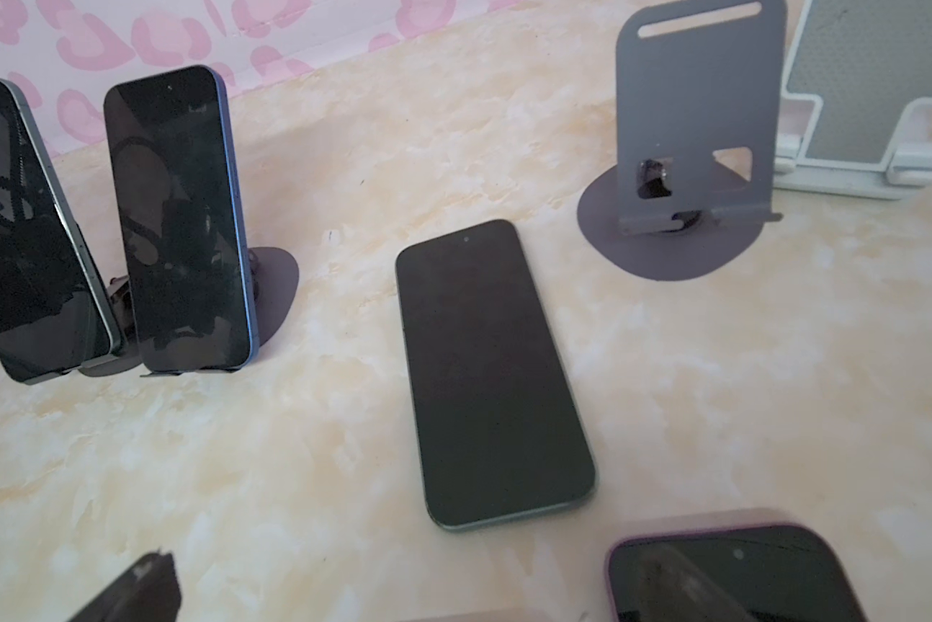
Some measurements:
(1) From the camera's view, which side of the blue-edged phone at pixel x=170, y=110, right or left, is farther from the gripper?
A. right
B. left
Solution: B.
(2) Would you need to add to the black stand at pixel x=275, y=272's x-coordinate to reach the centre's x?
A. yes
B. no
Solution: A.
